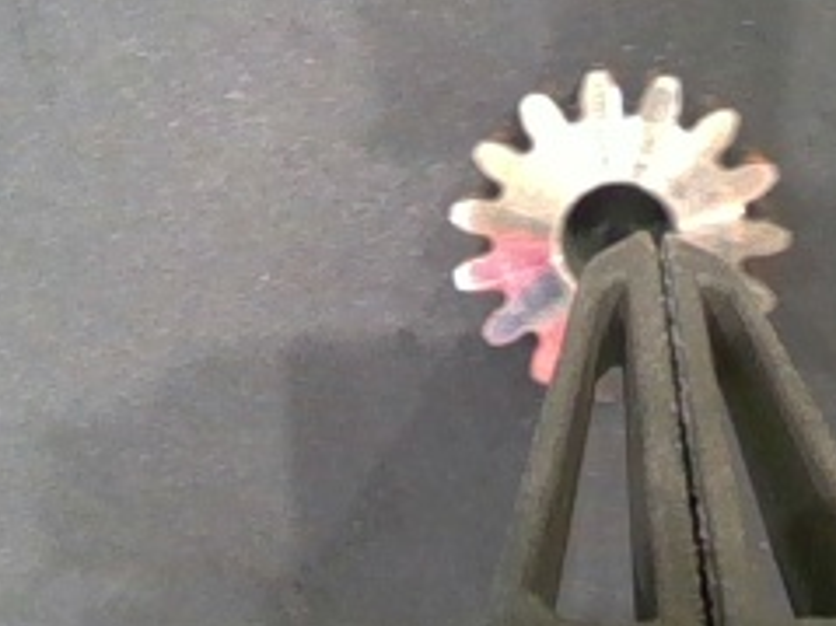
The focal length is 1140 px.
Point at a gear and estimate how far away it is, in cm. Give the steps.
Position in the image: (620, 173)
Edges: (455, 285), (736, 128)
Size in the image = sqrt((736 - 455)**2 + (285 - 128)**2) = 322 px
Real size ~ 4.5 cm
Depth = focal length * real size / size in the image = 1140 * 4.5 / 322 = 15.9 cm
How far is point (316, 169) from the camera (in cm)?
16.8
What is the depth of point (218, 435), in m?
0.181
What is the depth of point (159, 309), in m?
0.176
